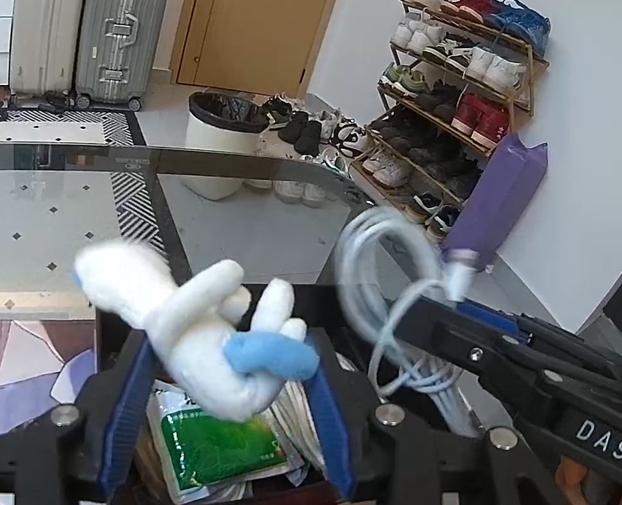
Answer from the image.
camera to the spot at pixel (x=174, y=486) distance pls
0.14 m
If I'm looking through this camera, how far away is the spot at pixel (x=489, y=152)?
1.20 m
So how far away from us is the spot at pixel (x=52, y=24) in this picture?
1.06 m
camera to the spot at pixel (x=530, y=143) distance pls
1.27 m
Not the pixel distance, the real one: how far is the spot at pixel (x=174, y=486) from the spot at pixel (x=489, y=152)?
1.32 m
Check if the spot at pixel (x=552, y=157) is closer to camera than the spot at pixel (x=316, y=71).
yes
How far off is the spot at pixel (x=194, y=71) from whoever took this picture?
1.90 m
